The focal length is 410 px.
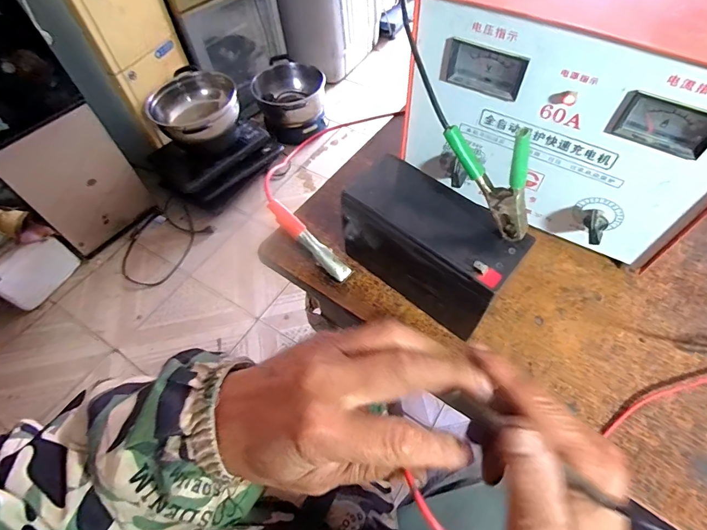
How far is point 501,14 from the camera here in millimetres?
280

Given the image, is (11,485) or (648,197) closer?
(11,485)

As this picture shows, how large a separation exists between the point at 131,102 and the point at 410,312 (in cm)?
128.6

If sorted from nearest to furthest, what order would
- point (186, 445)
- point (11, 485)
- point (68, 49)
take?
point (186, 445) → point (11, 485) → point (68, 49)

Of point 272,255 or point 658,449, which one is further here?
point 272,255

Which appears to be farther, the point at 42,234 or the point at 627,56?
the point at 42,234

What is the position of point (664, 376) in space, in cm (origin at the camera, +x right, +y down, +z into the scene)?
(27.3, 9.7, 35.4)

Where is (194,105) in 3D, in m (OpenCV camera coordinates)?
(-0.528, -0.534, 1.381)

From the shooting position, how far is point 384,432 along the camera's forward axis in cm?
21.3

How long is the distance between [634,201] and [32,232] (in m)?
1.47

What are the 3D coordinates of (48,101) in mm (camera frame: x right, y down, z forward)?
(-1032, -557, 1421)

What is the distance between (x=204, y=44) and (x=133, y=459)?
1585mm

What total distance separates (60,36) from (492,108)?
3.827ft

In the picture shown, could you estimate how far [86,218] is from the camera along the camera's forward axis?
1.34 meters

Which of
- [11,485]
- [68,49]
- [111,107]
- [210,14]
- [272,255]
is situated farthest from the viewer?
[210,14]

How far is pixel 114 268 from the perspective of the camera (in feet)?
4.59

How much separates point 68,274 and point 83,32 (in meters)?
0.73

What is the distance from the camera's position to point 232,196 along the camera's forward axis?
1.50 m

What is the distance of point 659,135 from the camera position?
294 millimetres

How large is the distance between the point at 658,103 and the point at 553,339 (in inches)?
8.25

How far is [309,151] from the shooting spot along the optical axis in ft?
5.56

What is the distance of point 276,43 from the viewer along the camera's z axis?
66.62 inches

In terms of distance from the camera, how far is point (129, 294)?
1372 millimetres
